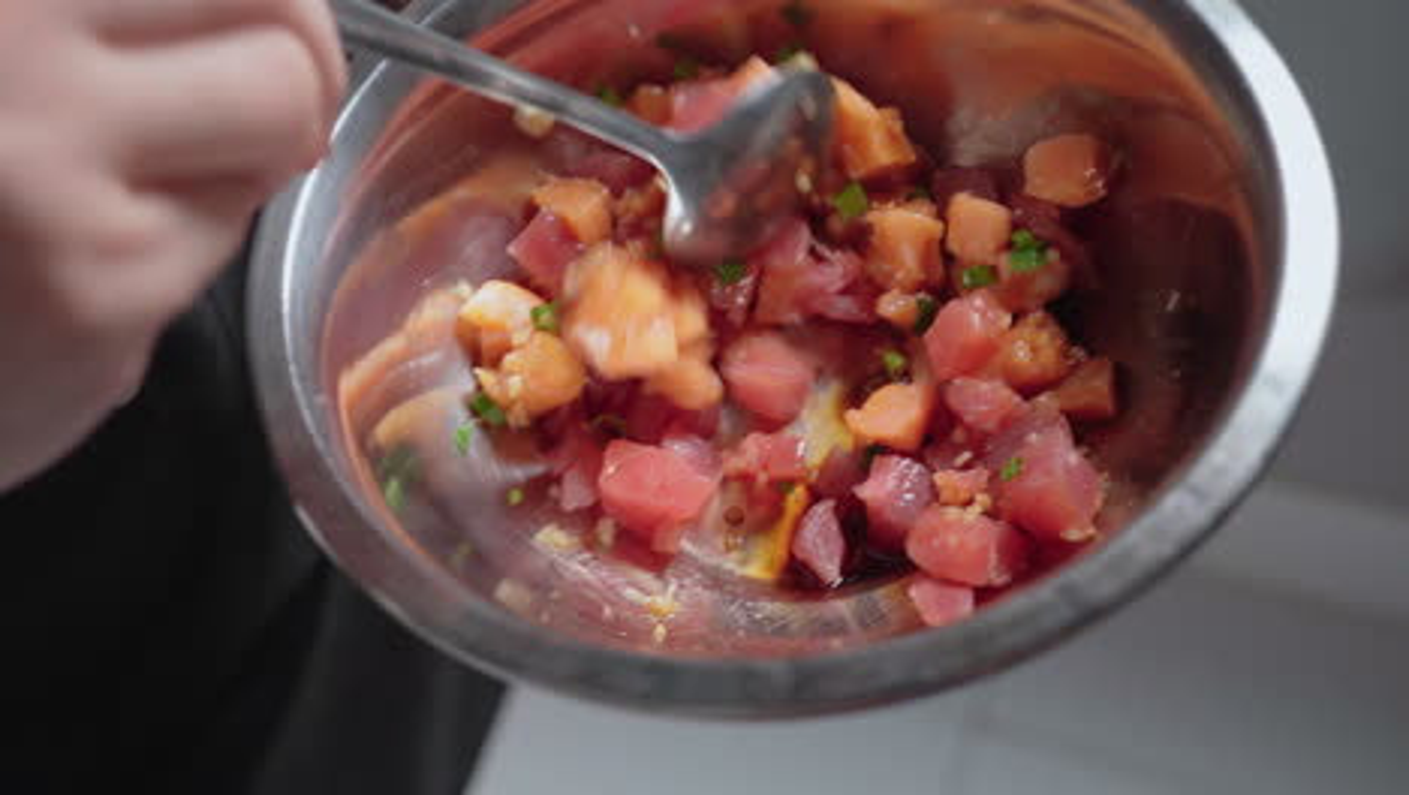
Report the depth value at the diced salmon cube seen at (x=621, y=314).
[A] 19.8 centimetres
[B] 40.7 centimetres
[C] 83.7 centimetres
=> B
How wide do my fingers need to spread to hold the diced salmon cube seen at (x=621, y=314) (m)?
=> 0.019 metres
